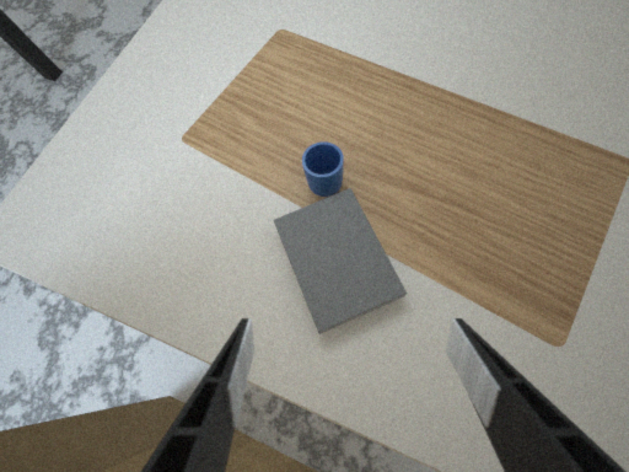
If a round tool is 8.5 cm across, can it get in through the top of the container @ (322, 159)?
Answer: no
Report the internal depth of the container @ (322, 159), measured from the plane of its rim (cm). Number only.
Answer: 4.5
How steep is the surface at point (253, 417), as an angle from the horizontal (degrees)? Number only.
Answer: 0
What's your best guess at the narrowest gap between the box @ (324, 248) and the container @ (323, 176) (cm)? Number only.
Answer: 1.0
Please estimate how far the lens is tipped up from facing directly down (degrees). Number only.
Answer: 22
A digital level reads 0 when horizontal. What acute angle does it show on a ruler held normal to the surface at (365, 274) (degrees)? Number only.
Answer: 90
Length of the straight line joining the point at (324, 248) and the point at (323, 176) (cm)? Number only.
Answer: 7.8
